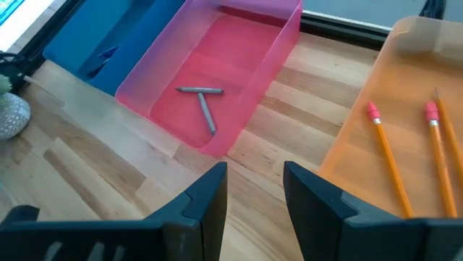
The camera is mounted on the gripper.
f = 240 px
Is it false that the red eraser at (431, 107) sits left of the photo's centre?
yes

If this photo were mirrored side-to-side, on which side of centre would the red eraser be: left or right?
left

